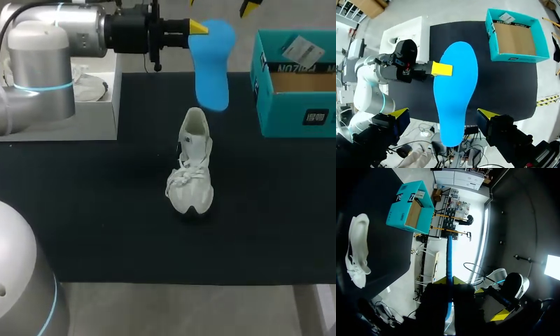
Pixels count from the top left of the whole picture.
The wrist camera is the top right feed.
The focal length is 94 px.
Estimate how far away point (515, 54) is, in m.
0.346
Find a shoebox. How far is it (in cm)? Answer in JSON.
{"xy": [516, 37], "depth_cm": 46.2}
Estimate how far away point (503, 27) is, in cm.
48.9
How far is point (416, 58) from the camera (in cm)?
49.2
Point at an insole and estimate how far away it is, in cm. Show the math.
Pixel: (455, 92)
Endpoints: (433, 94), (472, 94)
Size in pixels = 472 − 433 = 39 px
True size ≈ 7.9 cm
Distance from the camera = focal length × true size ÷ size in pixels = 94 × 7.9 ÷ 39 = 19.0 cm
